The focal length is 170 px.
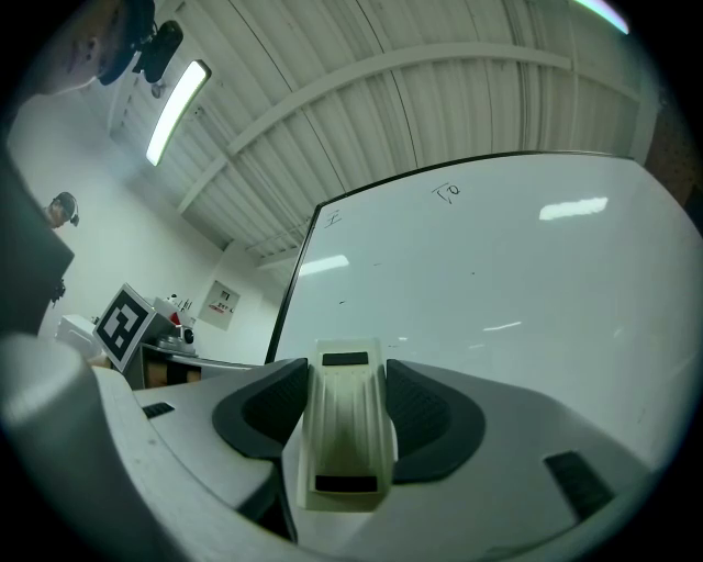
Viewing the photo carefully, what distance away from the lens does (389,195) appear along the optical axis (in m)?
0.33

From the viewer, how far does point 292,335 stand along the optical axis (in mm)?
246

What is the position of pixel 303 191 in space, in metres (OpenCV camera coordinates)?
(-0.488, -0.900, 1.561)

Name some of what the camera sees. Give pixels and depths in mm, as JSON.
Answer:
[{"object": "cream eraser", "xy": [346, 424], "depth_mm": 78}]

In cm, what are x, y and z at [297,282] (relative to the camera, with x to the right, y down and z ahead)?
(-10.4, 0.7, 31.0)

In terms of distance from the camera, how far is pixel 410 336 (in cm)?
17.3

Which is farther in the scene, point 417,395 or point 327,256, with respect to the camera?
point 327,256

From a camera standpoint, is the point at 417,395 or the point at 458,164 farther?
the point at 458,164

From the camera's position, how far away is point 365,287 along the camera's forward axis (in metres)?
0.24

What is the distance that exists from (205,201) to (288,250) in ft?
4.42

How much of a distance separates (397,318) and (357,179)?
1.57 m

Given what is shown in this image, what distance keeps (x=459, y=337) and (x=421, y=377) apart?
4.41 inches

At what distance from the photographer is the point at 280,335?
0.26m

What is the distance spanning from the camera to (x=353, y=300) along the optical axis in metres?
0.23

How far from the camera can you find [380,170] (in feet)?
4.34

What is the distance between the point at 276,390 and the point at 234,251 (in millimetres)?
2848

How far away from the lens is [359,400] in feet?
0.29

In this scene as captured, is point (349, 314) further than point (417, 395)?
Yes
